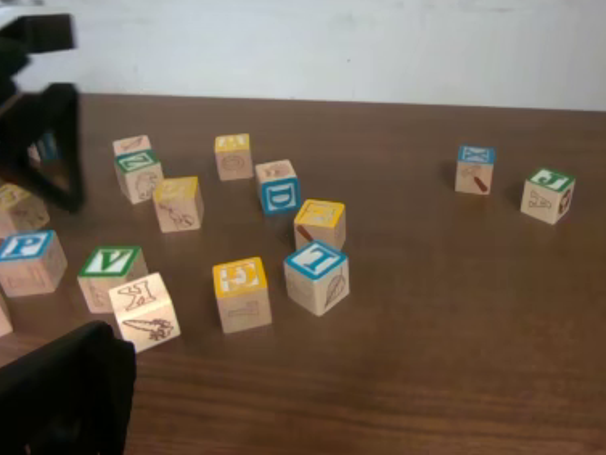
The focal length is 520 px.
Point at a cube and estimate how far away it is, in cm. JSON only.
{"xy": [319, 264], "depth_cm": 32.8}
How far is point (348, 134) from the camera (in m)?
0.56
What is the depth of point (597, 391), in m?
0.28
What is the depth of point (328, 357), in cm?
30.2
